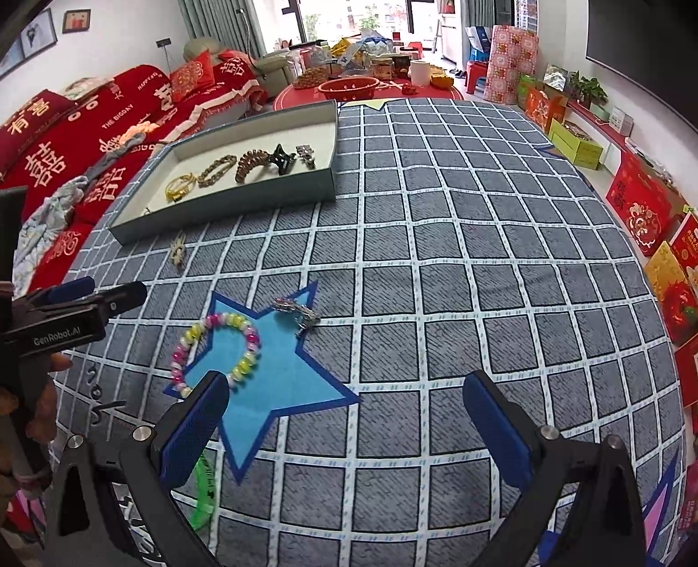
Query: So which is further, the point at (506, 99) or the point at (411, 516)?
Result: The point at (506, 99).
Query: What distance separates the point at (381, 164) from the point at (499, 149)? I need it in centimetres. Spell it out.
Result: Sixteen centimetres.
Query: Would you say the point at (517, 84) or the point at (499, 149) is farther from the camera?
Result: The point at (517, 84).
